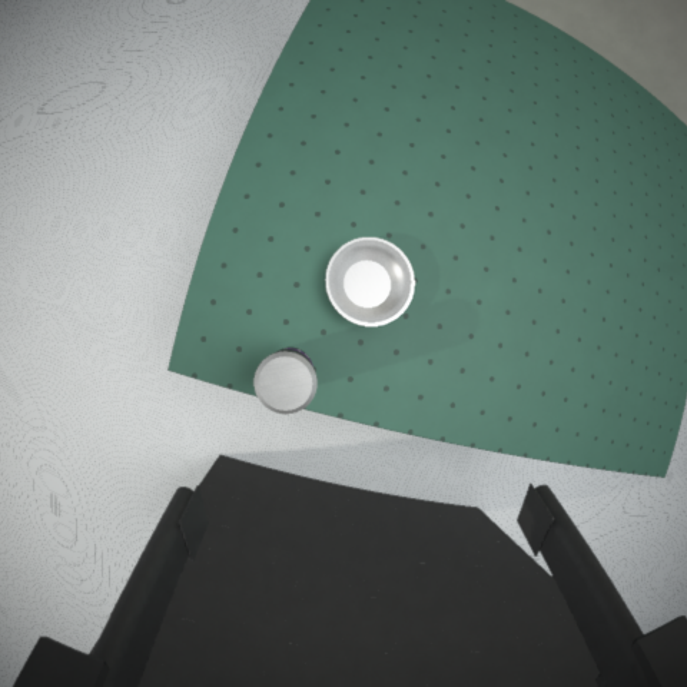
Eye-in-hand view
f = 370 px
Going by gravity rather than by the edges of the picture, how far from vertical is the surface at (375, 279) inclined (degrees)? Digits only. 90
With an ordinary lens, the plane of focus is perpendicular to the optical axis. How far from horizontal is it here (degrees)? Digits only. 6
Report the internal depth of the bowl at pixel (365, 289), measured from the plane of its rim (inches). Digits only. 1.0
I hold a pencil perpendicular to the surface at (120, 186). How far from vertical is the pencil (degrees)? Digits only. 0
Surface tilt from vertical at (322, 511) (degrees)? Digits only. 0
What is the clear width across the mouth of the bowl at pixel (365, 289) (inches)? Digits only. 3.8
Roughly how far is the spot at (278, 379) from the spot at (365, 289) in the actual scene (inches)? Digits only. 7.3
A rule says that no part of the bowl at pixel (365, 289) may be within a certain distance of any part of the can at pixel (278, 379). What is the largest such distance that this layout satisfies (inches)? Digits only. 2.3
